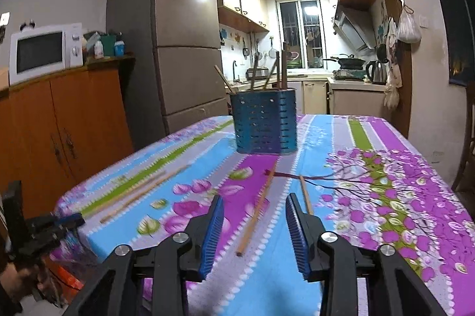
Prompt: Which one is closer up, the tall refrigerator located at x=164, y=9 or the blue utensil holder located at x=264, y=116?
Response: The blue utensil holder

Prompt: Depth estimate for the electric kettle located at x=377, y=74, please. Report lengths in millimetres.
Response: About 1391mm

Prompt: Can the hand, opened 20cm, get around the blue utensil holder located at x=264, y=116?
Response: Yes

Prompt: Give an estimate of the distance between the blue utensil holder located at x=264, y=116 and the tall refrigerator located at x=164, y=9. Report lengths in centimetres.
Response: About 85.0cm

